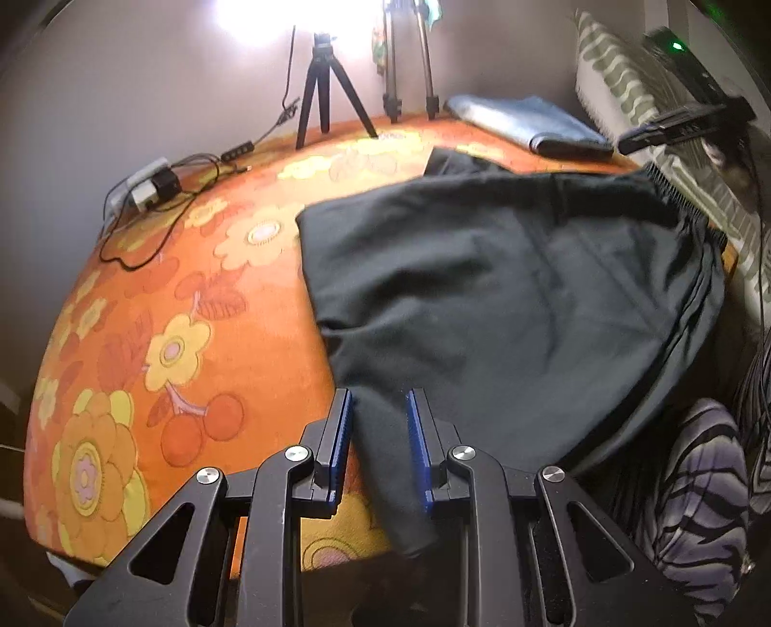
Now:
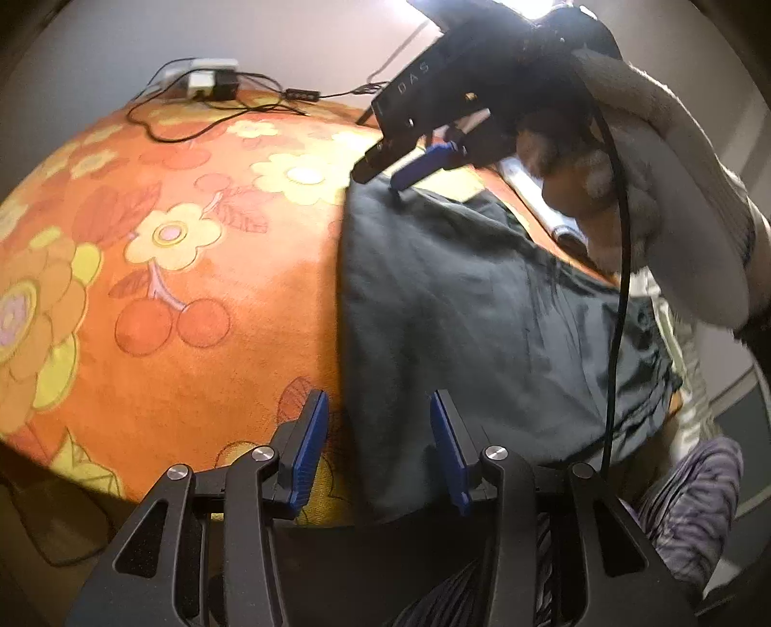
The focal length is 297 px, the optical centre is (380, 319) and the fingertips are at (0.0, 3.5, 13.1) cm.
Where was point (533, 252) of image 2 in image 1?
[515, 182]
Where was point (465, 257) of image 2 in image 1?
[437, 230]
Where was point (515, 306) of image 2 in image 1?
[512, 254]
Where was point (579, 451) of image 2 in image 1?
[638, 382]
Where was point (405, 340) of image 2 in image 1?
[394, 353]
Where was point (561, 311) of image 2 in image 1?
[571, 228]
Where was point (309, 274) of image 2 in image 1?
[293, 328]
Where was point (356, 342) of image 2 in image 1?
[348, 378]
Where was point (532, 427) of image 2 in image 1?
[569, 388]
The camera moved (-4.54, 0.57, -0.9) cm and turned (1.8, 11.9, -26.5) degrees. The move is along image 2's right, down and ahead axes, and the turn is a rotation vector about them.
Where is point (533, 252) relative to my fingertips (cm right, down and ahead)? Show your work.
In image 1: (515, 182)
Lens distortion: noticeable, but triangulation still works here
Corrected for the turn = (515, 182) rotated by (-1.8, -11.9, 26.5) degrees = (486, 258)
Parallax in x = 486 - 533 = -47 px
Pixels from centre = 486 - 380 = 106 px
Depth = (focal length * move right - pixels from centre * move ahead) / parallax = (297 * (-4.54) - 106 * (-0.9)) / (-47) = (-1348.38 - (-95.4)) / (-47) = -1252.98 / (-47) = 26.7 cm
Right of the camera ≈ 15.5 cm
Down from the camera ≈ -6.7 cm
Offset = (right, down, depth) - fingertips = (15.5, -6.7, 26.7) - (0.0, 3.5, 13.1) = (15.5, -10.2, 13.6) cm
Would the fingertips close on that exact spot? no
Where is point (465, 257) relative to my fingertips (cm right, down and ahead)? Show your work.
In image 1: (437, 230)
Lens distortion: small
Corrected for the turn = (437, 230) rotated by (-1.8, -11.9, 26.5) degrees = (407, 262)
Parallax in x = 407 - 465 = -58 px
Pixels from centre = 407 - 380 = 27 px
Depth = (focal length * move right - pixels from centre * move ahead) / parallax = (297 * (-4.54) - 27 * (-0.9)) / (-58) = (-1348.38 - (-24.3)) / (-58) = -1324.08 / (-58) = 22.8 cm
Right of the camera ≈ 6.8 cm
Down from the camera ≈ -5.0 cm
Offset = (right, down, depth) - fingertips = (6.8, -5.0, 22.8) - (0.0, 3.5, 13.1) = (6.8, -8.5, 9.7) cm
Would the fingertips close on that exact spot? no
